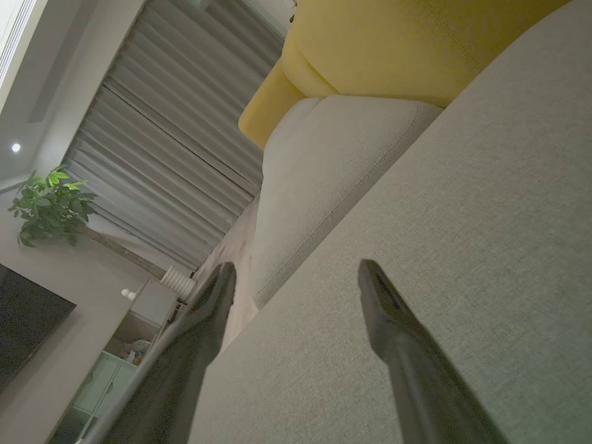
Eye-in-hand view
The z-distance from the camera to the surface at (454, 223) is 23.9 cm.
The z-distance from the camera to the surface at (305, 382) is 25.6 cm.
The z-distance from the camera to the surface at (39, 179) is 288.7 cm.
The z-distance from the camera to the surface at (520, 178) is 21.6 cm.
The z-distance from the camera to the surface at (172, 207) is 378.2 cm.
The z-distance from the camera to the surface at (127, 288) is 311.1 cm.
